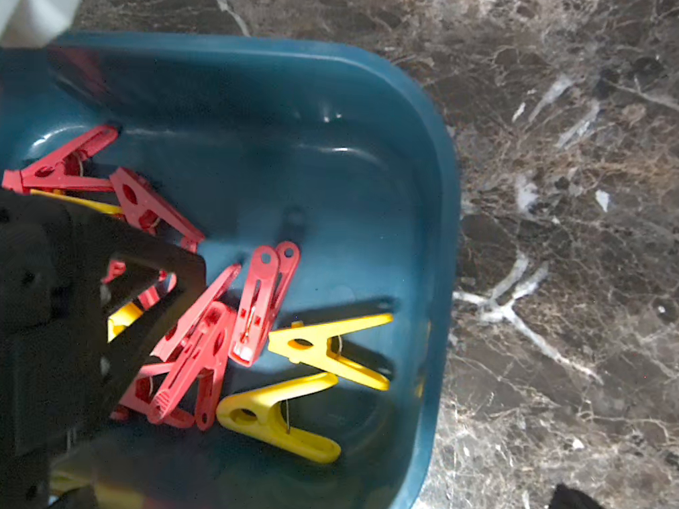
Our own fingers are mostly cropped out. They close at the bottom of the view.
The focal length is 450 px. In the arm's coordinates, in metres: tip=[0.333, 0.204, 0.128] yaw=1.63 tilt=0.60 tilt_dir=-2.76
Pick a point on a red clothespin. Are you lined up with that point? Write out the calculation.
Red clothespin: pixel (274, 265)
Spot straight below the gripper: (375, 397)
Gap right in the image ≈ -0.043 m
Gap up in the image ≈ 0.056 m
Image right, in the arm's axes = (cos(yaw), sin(yaw)) = (cos(1.63), sin(1.63)) = (-0.059, 0.998)
Image up, in the arm's axes = (-sin(yaw), cos(yaw)) = (-0.998, -0.059)
Move = gap right × image right + gap up × image up = -0.043 × (-0.059, 0.998) + 0.056 × (-0.998, -0.059) = (-0.053, -0.046) m
Goal = tip + move = (0.333, 0.204) + (-0.053, -0.046) = (0.280, 0.158) m
Distance to move = √((-0.053)² + (-0.046)²) = 0.070 m
Lined up (within 0.02 m)? 0.070 ≥ 0.02, so no
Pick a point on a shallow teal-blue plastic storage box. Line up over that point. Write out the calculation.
Shallow teal-blue plastic storage box: pixel (288, 139)
Spot straight below the gripper: (375, 397)
Gap right in the image ≈ -0.040 m
Gap up in the image ≈ 0.112 m
Image right, in the arm's axes = (cos(yaw), sin(yaw)) = (cos(1.63), sin(1.63)) = (-0.059, 0.998)
Image up, in the arm's axes = (-sin(yaw), cos(yaw)) = (-0.998, -0.059)
Move = gap right × image right + gap up × image up = -0.040 × (-0.059, 0.998) + 0.112 × (-0.998, -0.059) = (-0.109, -0.047) m
Goal = tip + move = (0.333, 0.204) + (-0.109, -0.047) = (0.224, 0.157) m
Distance to move = √((-0.109)² + (-0.047)²) = 0.119 m
Lined up before moving (within 0.02 m)? 0.119 ≥ 0.02, so no
